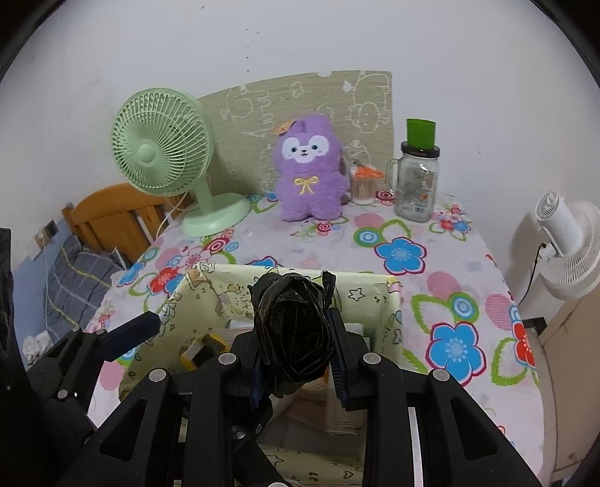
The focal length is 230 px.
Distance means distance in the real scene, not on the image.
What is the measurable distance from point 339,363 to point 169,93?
0.41m

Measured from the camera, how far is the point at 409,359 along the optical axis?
0.21 m

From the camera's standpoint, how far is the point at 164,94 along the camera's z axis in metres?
0.25

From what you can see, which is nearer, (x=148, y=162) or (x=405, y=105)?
(x=148, y=162)

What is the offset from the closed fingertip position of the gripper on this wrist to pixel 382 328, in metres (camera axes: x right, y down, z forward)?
(0.064, 0.020, 0.036)

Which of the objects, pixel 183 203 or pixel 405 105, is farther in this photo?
pixel 183 203

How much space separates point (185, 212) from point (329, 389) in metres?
0.58

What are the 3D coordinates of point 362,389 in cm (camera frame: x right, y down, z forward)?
(2.2, 4.5, 6.7)

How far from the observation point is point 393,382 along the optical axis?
6.4 centimetres

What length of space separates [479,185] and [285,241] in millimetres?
506

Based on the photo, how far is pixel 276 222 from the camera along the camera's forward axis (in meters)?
0.46

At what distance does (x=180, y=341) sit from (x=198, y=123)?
31.7cm

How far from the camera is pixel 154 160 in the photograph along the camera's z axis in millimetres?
310

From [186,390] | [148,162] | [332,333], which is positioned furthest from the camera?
[148,162]

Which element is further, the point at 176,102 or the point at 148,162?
the point at 148,162

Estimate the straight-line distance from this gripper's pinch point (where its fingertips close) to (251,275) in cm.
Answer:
9.1

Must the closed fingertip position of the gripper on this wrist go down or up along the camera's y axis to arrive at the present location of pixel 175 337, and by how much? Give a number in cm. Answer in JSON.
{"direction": "down", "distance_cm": 3.9}

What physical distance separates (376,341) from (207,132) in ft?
1.22

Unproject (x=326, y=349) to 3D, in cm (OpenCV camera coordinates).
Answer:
(1.2, 3.8, 8.9)

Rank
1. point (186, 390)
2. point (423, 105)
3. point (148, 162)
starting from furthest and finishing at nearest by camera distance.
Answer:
point (423, 105), point (148, 162), point (186, 390)

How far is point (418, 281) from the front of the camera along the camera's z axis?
286 millimetres

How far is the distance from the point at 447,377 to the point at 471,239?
382 millimetres

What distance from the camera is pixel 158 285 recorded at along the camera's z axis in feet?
1.18

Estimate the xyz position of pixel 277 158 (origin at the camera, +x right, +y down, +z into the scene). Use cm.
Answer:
(-4.1, -19.7, 43.3)

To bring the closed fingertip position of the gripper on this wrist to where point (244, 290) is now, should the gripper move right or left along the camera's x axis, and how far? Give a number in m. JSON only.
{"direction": "left", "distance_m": 0.053}

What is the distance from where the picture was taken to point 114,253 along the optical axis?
79.6cm

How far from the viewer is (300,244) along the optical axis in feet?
1.28
